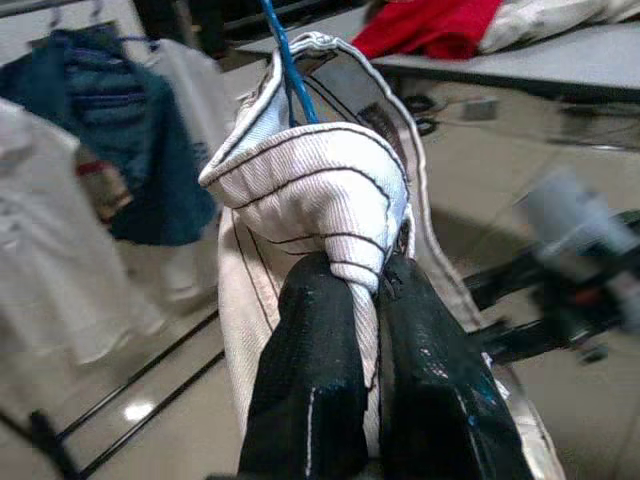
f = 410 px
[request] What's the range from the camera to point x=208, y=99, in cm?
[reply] It's about 79.9 cm away.
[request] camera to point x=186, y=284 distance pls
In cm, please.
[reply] Looks like 106.5 cm.
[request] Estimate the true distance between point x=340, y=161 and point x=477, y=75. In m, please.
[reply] Roughly 0.706 m.
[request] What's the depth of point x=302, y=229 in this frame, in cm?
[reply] About 8.7 cm.
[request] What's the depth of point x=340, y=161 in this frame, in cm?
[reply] I'd say 7.9 cm.
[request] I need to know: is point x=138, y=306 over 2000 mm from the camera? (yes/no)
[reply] No
